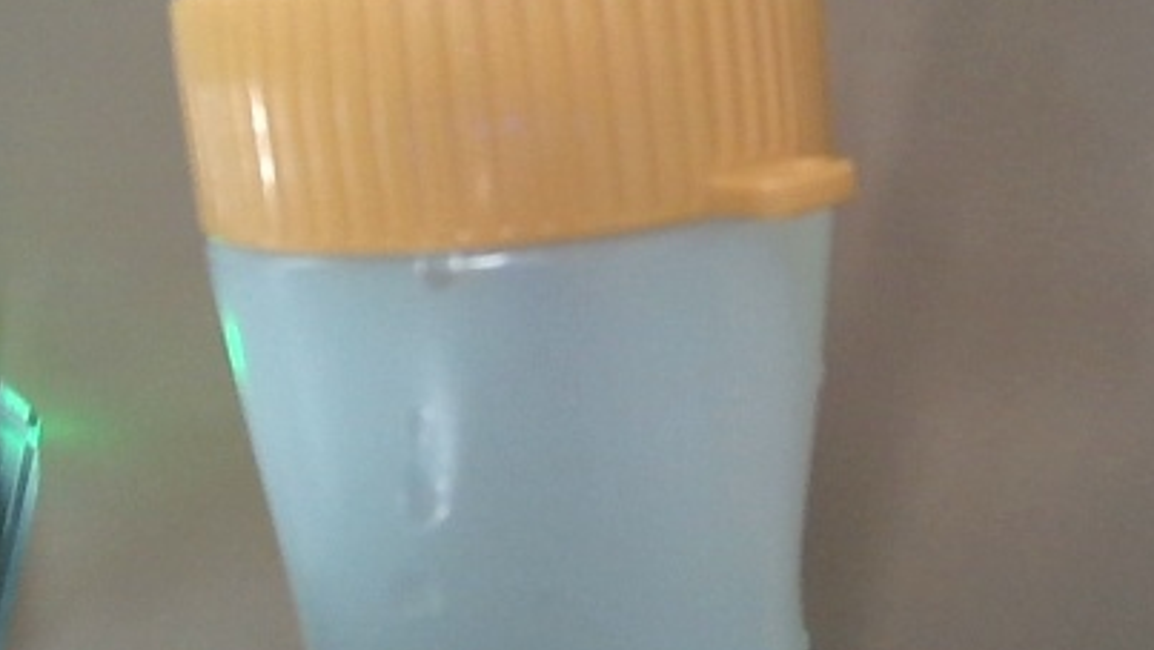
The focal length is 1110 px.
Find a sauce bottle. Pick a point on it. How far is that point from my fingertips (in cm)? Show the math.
Where the fingertips would meet: pixel (644, 642), depth ≈ 16.4 cm
Sauce bottle: pixel (542, 496), depth ≈ 9.0 cm
Forward = object depth − fingertip depth = 9.0 − 16.4 = -7.4 cm
Right of the fingertips ≈ -0.3 cm
Down from the fingertips ≈ -3.9 cm
Straight-line distance = √(forward² + right² + down²) = √((-7.4)² + (-0.3)² + (-3.9)²) = 8.4 cm
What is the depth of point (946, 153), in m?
0.29
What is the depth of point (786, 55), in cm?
9.3
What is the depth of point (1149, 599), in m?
0.26
